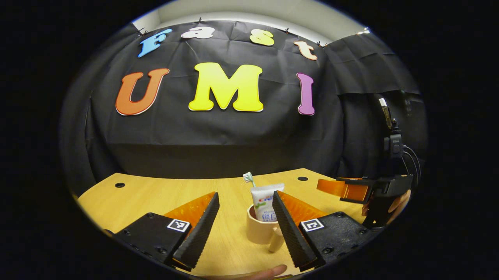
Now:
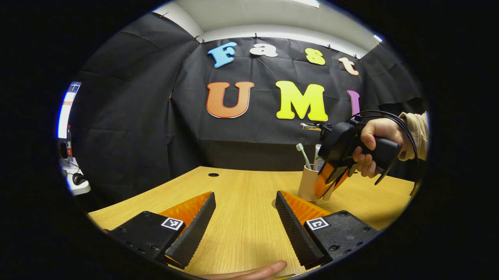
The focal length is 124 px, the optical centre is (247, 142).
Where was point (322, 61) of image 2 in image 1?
[271, 42]
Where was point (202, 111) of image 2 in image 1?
[112, 109]
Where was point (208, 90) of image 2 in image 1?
[121, 84]
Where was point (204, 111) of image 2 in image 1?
[113, 109]
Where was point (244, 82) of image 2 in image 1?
[159, 69]
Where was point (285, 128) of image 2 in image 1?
[199, 124]
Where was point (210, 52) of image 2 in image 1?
[143, 42]
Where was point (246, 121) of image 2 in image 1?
[152, 117]
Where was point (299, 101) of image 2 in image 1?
[222, 86]
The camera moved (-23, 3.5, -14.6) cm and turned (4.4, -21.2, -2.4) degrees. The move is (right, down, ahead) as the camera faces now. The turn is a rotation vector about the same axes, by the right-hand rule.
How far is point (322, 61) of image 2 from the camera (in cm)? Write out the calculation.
In image 1: (271, 42)
Lens distortion: too large to triangulate
Depth by eye ≈ 70.0 cm
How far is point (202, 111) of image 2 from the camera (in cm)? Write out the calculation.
In image 1: (112, 109)
Lens distortion: too large to triangulate
Depth by eye ≈ 68.7 cm
